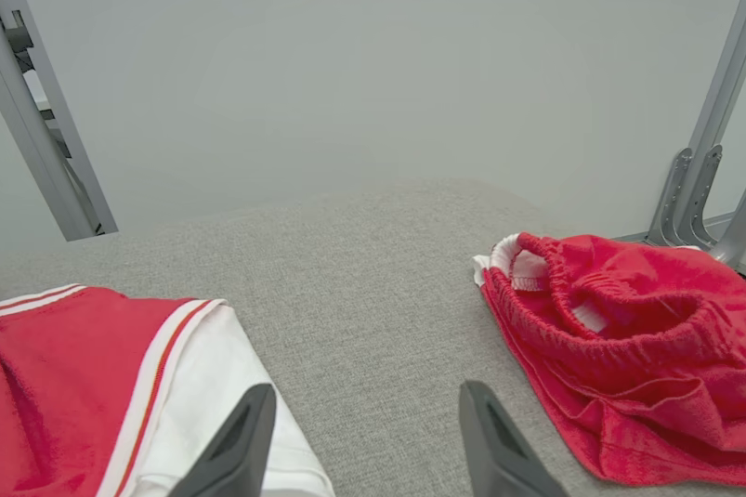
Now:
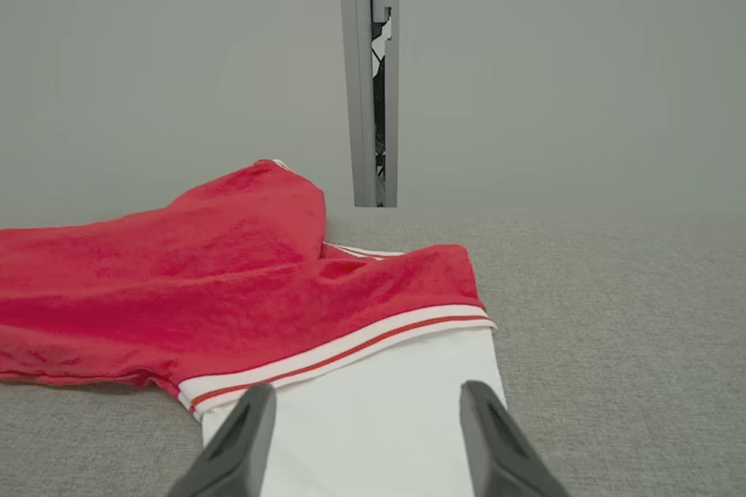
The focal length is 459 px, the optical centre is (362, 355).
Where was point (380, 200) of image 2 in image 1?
[95, 223]
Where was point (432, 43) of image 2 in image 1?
[87, 44]
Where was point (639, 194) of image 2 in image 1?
[361, 170]
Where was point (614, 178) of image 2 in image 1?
[333, 159]
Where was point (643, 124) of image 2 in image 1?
[341, 102]
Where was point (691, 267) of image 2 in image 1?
[354, 249]
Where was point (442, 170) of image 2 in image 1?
[155, 181]
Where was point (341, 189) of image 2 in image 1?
[42, 224]
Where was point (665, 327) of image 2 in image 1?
[308, 331]
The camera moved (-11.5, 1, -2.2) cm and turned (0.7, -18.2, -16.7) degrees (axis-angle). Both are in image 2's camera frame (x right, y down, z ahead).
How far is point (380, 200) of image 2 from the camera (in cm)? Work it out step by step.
Same point in image 1: (95, 223)
Lens distortion: small
With the camera's turn undone = (95, 223) rotated by (-0.7, 18.2, 16.7) degrees = (304, 199)
Parallax in x = 304 − 380 = -76 px
Pixels from centre = 304 − 362 = -58 px
Depth = (focal length × move right − pixels from centre × move ahead) / parallax = (459 × (-11.5) − (-58) × (-2.2)) / (-76) = (-5278.5 − 127.6) / (-76) = -5406.1 / (-76) = 71.1 cm
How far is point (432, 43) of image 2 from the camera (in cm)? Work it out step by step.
Same point in image 1: (87, 44)
Lens distortion: too large to triangulate
Depth ≈ 57.4 cm
